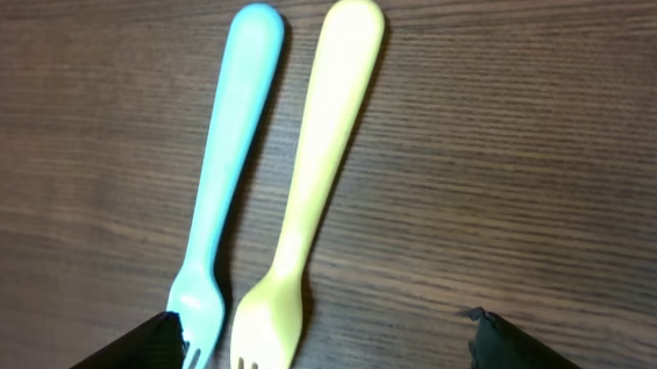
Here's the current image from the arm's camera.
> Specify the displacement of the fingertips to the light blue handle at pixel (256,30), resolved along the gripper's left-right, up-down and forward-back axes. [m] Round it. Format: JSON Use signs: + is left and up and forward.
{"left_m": 0.03, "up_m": 0.07, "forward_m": 0.08}
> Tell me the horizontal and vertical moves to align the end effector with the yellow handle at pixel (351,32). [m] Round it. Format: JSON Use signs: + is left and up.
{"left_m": -0.01, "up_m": 0.07}
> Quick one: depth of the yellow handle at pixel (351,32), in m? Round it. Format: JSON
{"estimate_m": 0.13}
